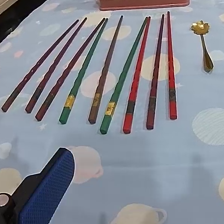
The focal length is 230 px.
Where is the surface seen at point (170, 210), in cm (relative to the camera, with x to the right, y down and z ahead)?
(4.4, 8.3, 17.7)

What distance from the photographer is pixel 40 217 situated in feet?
0.282

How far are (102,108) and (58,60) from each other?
5.41 inches

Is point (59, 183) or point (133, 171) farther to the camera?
point (133, 171)

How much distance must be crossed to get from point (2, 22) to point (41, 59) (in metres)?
0.441

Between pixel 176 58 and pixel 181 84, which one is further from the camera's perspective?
pixel 176 58

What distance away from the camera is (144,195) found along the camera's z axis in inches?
7.58

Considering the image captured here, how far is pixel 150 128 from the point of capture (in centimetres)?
23.5

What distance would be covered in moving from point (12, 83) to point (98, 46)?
5.99 inches

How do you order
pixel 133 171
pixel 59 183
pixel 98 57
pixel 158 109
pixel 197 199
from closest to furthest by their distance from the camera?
pixel 59 183 < pixel 197 199 < pixel 133 171 < pixel 158 109 < pixel 98 57

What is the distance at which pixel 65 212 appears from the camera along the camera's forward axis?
198 mm

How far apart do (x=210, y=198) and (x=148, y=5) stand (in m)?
0.372

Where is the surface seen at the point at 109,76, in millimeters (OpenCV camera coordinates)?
(-3, -45, 304)

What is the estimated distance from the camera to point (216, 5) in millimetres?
381

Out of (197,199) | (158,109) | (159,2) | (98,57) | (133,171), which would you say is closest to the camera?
(197,199)

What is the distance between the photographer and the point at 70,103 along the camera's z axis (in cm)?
28.1

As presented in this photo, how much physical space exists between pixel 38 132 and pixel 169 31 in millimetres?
240

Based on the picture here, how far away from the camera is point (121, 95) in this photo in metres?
0.277

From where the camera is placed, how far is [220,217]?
16.0 cm

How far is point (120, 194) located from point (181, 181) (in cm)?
5.5

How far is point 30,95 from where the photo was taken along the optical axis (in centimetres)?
31.9

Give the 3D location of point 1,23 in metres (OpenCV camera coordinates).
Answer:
(-0.382, -0.271, 0.673)

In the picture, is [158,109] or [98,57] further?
[98,57]
